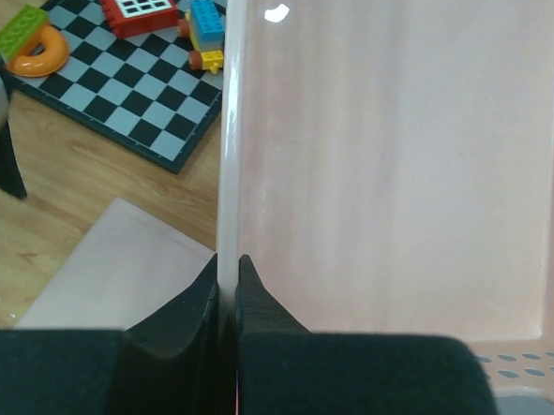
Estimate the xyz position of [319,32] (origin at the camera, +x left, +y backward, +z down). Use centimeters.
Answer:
(-2.1, -20.5, -8.8)

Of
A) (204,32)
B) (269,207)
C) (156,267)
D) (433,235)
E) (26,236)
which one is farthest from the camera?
(204,32)

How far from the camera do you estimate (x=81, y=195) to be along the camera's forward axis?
1.663 ft

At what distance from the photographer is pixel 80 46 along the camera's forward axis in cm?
57.2

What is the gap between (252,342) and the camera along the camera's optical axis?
1.38 inches

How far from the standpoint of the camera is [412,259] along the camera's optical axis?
0.742ft

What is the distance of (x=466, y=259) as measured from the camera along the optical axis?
23.4cm

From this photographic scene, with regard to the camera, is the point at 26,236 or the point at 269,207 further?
the point at 26,236

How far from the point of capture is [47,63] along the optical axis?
0.532m

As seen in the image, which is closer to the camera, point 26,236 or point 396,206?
point 396,206

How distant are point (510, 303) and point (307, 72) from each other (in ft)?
0.580

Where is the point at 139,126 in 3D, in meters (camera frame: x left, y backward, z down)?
(0.191, -0.546, -0.112)

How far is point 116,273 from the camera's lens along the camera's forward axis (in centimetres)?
40.2

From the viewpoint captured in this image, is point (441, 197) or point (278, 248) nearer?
point (278, 248)

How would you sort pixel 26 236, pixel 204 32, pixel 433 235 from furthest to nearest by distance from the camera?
pixel 204 32 → pixel 26 236 → pixel 433 235

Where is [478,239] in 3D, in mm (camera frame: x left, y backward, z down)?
(-114, -237, 18)

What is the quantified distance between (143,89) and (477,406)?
1.992 ft

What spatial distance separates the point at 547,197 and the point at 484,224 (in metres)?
0.051

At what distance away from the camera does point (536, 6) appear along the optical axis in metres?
0.238

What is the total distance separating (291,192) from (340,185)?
26 mm

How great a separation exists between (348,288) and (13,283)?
41.5cm

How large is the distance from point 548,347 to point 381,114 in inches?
6.52

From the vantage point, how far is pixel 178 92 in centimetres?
58.4
